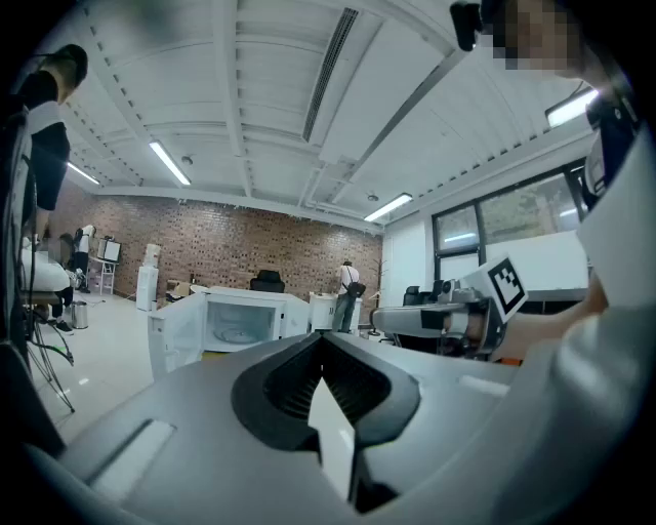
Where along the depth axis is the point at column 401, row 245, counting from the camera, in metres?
Somewhere near 3.474 metres.
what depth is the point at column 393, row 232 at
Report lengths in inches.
About 149.4 inches from the camera.
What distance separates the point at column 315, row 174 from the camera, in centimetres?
It's roughly 258.1 centimetres from the lens.
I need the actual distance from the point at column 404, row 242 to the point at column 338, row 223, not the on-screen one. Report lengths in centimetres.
Around 164.5 centimetres, point to point.
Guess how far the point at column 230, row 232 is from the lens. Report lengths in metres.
About 2.968 metres.
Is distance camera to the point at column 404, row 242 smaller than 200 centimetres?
No
